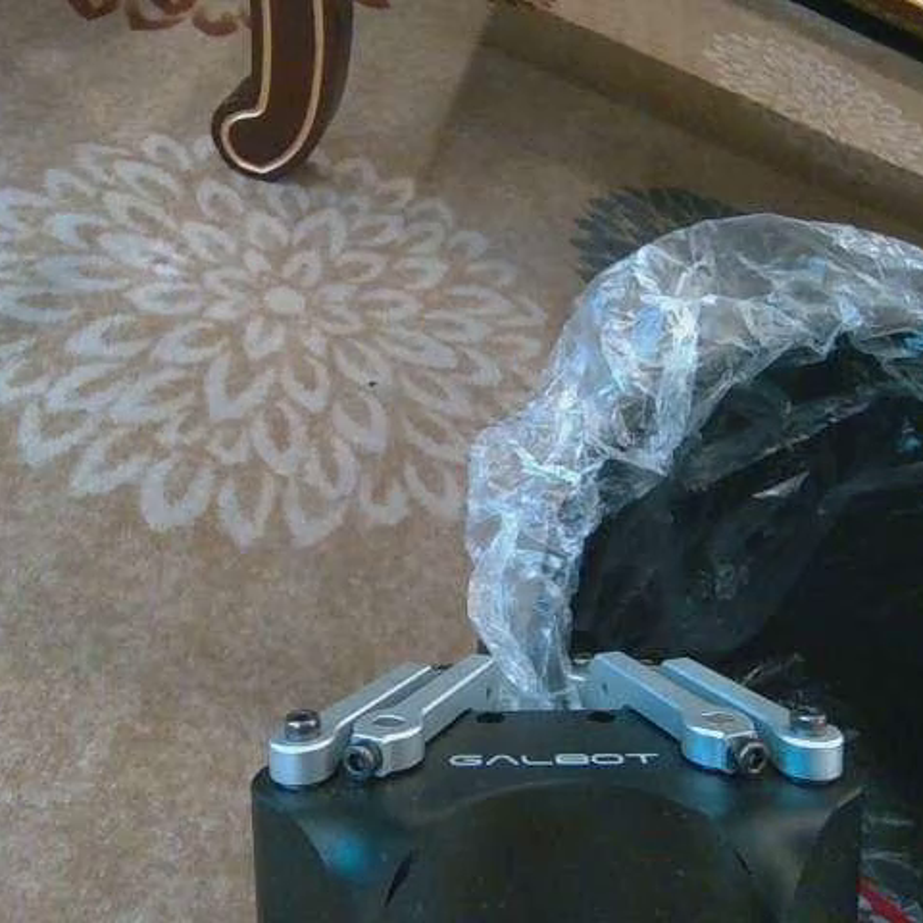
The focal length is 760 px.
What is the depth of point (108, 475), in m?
0.468
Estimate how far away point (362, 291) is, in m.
0.640
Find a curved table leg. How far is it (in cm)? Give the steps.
Pixel: (270, 124)
Edges: (251, 73), (339, 101)
Apparent size = √((339 − 251)² + (101 − 73)²) = 92 px
Physical size ≈ 7.3 cm
Depth = focal length × physical size / apparent size = 760 × 7.3 / 92 = 60.3 cm
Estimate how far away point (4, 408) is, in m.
0.473
